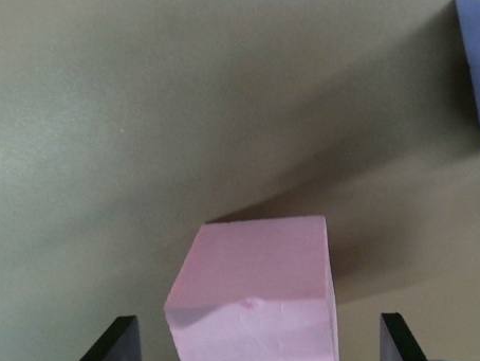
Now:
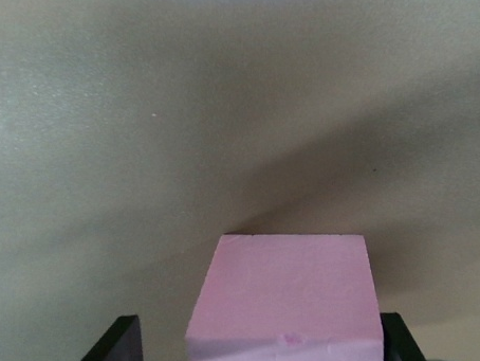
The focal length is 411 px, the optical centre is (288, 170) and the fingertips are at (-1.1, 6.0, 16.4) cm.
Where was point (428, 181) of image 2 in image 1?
[370, 159]
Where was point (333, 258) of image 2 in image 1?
[295, 236]
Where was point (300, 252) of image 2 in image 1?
[267, 234]
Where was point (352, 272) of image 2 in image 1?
[309, 246]
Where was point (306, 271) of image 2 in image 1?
[268, 249]
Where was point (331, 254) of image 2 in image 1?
[293, 233]
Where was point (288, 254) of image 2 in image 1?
[256, 236]
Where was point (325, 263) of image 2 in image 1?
[287, 240]
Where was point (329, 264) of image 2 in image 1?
[289, 241]
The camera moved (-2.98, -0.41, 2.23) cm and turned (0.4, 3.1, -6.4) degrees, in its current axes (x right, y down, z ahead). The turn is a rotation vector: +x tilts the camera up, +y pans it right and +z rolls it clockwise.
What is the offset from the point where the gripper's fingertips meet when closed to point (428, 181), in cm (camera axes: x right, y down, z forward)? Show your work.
Same point in image 1: (370, 159)
Lens distortion: small
With the camera's turn undone = (370, 159) rotated by (-0.4, -3.1, 6.4) degrees = (348, 170)
Parallax in x = 348 - 428 = -80 px
Pixels from centre = 348 - 288 = 60 px
Depth = (focal length * move right - pixels from centre * move ahead) / parallax = (411 * (-2.98) - 60 * 2.23) / (-80) = (-1224.78 - 133.8) / (-80) = -1358.58 / (-80) = 17.0 cm
Right of the camera = (x - centre x) * depth / focal length = (428 - 288) * 17.0 / 411 = 5.8 cm
Down from the camera = (y - centre y) * depth / focal length = (181 - 170) * 17.0 / 411 = 0.5 cm
From the fingertips = (right, down, depth) - fingertips = (5.8, 0.5, 17.0) - (-1.1, 6.0, 16.4) = (6.9, -5.5, 0.6) cm
Between the fingers? no
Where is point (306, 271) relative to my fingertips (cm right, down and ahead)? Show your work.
Same point in image 1: (268, 249)
Lens distortion: small
With the camera's turn undone = (268, 249) rotated by (-0.4, -3.1, 6.4) degrees = (237, 248)
Parallax in x = 237 - 306 = -69 px
Pixels from centre = 237 - 288 = -51 px
Depth = (focal length * move right - pixels from centre * move ahead) / parallax = (411 * (-2.98) - (-51) * 2.23) / (-69) = (-1224.78 - (-113.73)) / (-69) = -1111.05 / (-69) = 16.1 cm
Right of the camera = (x - centre x) * depth / focal length = (306 - 288) * 16.1 / 411 = 0.7 cm
Down from the camera = (y - centre y) * depth / focal length = (271 - 170) * 16.1 / 411 = 4.0 cm
From the fingertips = (right, down, depth) - fingertips = (0.7, 4.0, 16.1) - (-1.1, 6.0, 16.4) = (1.8, -2.0, -0.3) cm
Between the fingers? no
